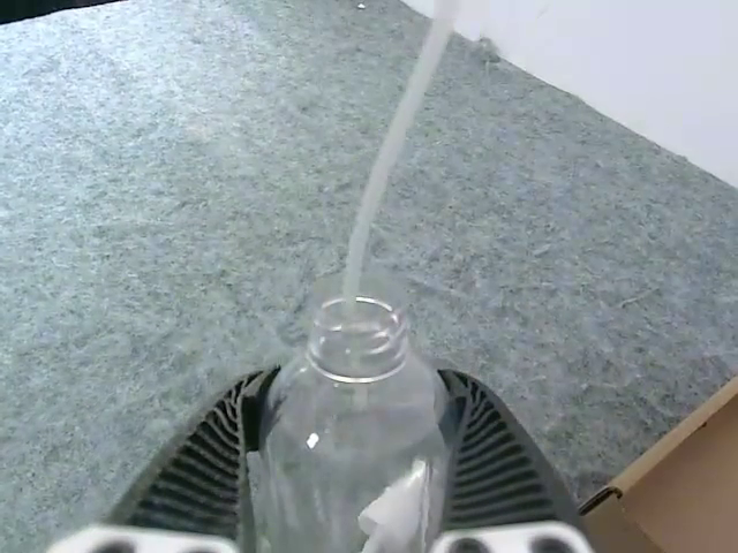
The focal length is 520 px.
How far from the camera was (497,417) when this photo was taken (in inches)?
4.15

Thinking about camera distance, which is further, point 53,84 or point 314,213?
point 53,84

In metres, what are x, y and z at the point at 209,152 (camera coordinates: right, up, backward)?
(-0.127, 0.093, -0.387)

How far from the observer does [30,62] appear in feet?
1.494

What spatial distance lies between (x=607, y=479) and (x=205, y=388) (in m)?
0.199

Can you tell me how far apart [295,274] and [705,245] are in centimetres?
28.6

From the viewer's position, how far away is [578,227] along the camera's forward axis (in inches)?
14.47

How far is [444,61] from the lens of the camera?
51.9cm

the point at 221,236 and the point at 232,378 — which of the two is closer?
the point at 232,378

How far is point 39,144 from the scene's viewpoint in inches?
14.88

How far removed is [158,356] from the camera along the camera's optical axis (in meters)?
0.270

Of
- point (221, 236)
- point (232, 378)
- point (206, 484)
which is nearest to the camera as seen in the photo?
point (206, 484)

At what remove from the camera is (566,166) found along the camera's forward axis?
16.36 inches

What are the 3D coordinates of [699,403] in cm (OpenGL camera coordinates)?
(17.2, -6.8, -28.0)

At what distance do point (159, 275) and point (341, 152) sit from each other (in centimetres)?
16.9

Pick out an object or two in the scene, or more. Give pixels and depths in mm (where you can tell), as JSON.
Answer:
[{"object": "thin white dip tube", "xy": [392, 151], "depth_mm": 405}, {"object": "clear open bottle", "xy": [352, 427]}]

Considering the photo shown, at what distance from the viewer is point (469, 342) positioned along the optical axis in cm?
29.2

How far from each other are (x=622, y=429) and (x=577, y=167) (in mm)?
226
